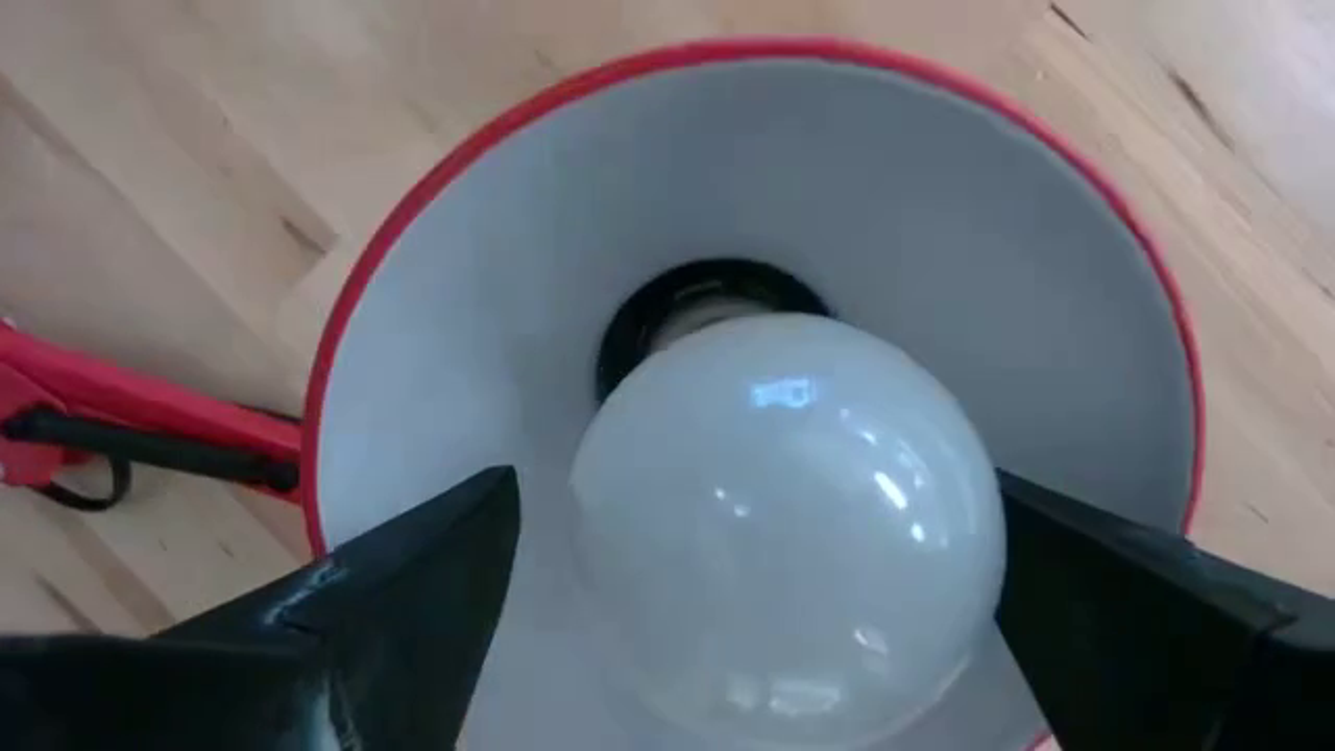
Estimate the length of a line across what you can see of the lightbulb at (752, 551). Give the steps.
Actual span ≈ 5.6 cm
Opposite edges: (609, 615), (983, 449)
Apparent span = √((983 − 609)² + (615 − 449)²) = 409 px
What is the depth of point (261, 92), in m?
0.222
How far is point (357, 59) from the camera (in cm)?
22.1
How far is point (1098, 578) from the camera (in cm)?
7.5
